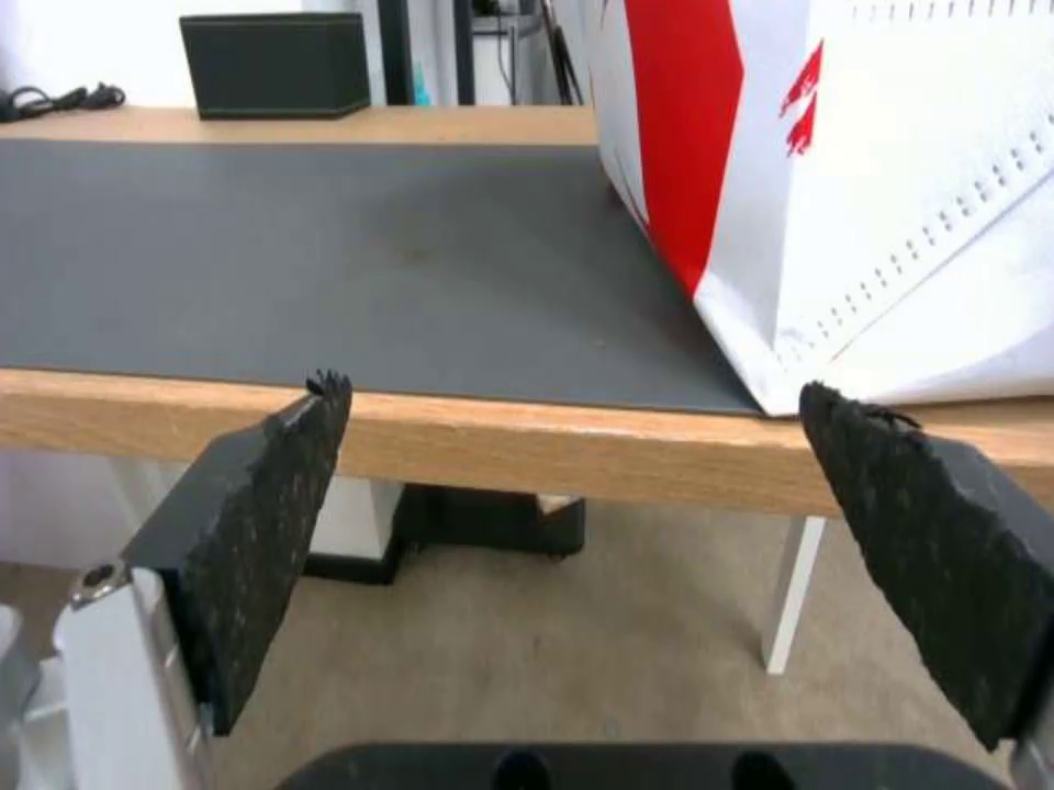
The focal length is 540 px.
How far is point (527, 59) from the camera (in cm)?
208.6
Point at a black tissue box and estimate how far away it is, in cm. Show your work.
Location: (258, 64)
Edge pixels: (190, 68), (365, 64)
Apparent size = √((365 - 190)² + (68 - 64)²) = 175 px
Actual size ≈ 22.7 cm
Depth = focal length · actual size / apparent size = 540 · 22.7 / 175 = 70.0 cm
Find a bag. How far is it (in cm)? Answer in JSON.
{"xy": [832, 166], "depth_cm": 18.1}
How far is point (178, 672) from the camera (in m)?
0.071
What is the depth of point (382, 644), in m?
1.099
